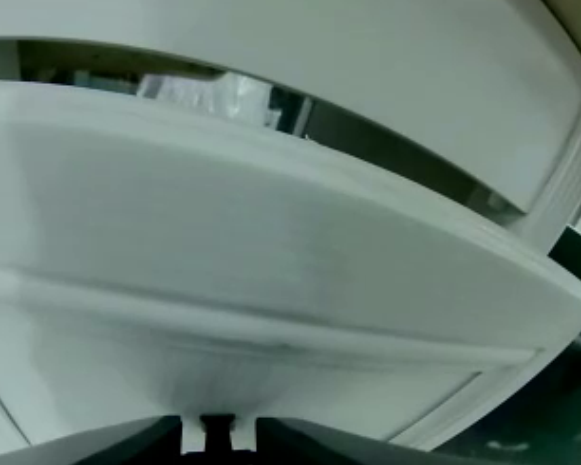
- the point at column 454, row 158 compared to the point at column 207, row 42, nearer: the point at column 207, row 42
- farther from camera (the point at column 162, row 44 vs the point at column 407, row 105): the point at column 407, row 105
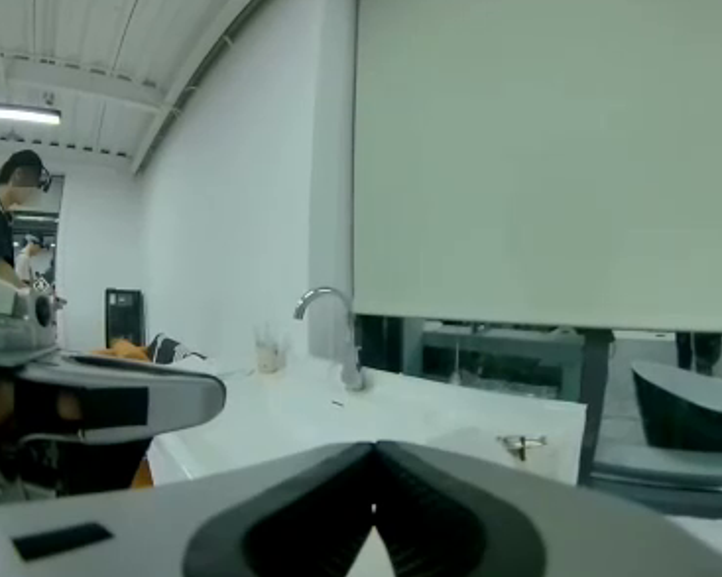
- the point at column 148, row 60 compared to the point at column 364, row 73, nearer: the point at column 364, row 73
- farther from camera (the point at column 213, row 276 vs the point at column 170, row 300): the point at column 170, row 300
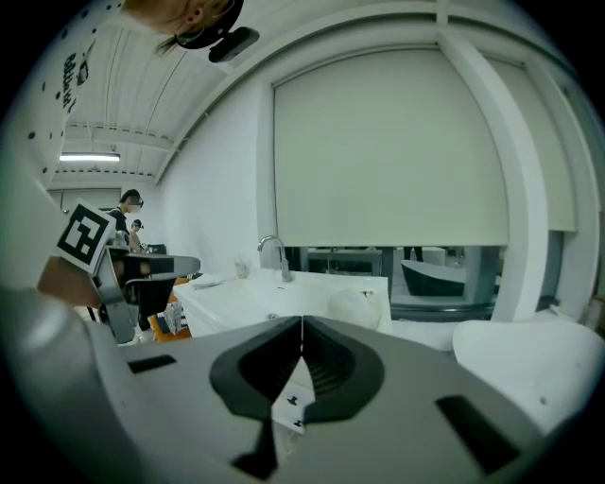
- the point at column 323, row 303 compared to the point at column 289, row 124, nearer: the point at column 323, row 303
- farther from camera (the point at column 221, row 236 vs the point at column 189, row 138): the point at column 189, row 138
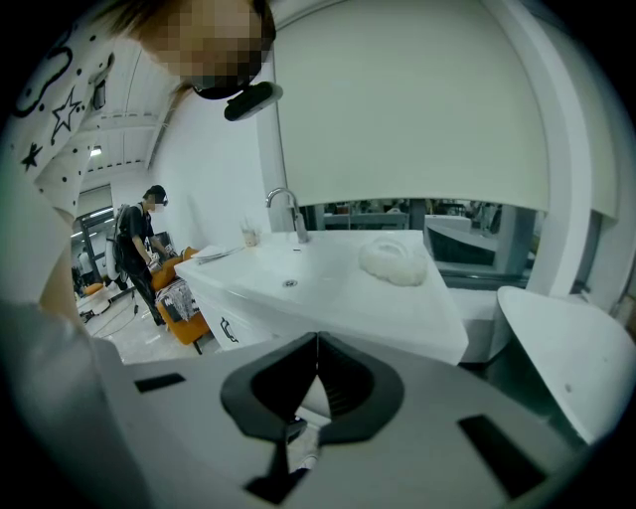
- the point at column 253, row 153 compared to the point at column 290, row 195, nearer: the point at column 290, row 195
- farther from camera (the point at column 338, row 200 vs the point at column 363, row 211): the point at column 363, row 211
